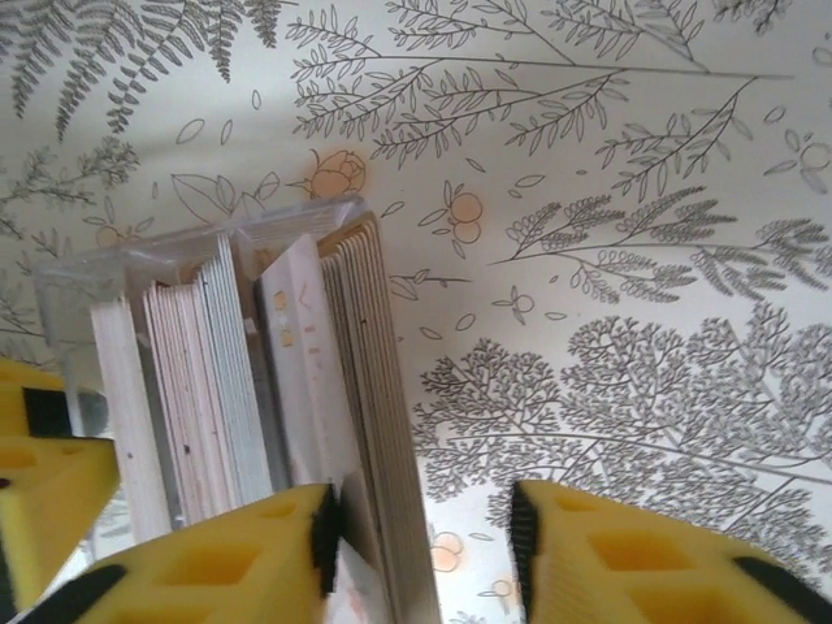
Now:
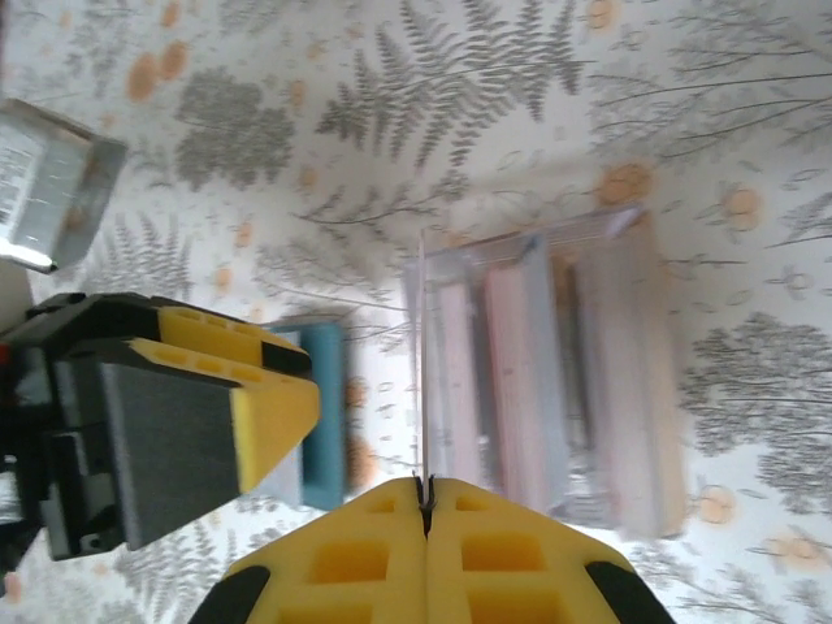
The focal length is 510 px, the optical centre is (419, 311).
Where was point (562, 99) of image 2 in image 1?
[256, 51]
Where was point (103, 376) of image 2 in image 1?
out of view
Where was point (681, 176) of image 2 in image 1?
[403, 170]
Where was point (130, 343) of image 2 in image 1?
out of view
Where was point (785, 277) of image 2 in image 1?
[510, 298]
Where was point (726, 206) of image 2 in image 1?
[450, 211]
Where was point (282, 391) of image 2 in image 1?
moved
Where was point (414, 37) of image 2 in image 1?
out of view
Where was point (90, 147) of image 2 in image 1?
out of view
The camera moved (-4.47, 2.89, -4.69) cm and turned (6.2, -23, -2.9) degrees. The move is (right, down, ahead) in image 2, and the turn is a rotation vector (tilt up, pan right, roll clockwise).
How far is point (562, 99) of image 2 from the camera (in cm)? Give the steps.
Same point in image 1: (256, 51)
Lens distortion: small
With the camera's turn undone = (256, 51) rotated by (-6.2, 23, 2.9) degrees = (480, 124)
Parallax in x = 480 - 562 = -82 px
Pixels from centre = 480 - 419 = 61 px
Depth = (focal length * move right - pixels from centre * move ahead) / parallax = (510 * (-4.47) - 61 * (-4.69)) / (-82) = (-2279.7 - (-286.09)) / (-82) = -1993.61 / (-82) = 24.3 cm
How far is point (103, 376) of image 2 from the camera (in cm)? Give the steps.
Same point in image 1: out of view, so can't triangulate
Depth: about 13.8 cm
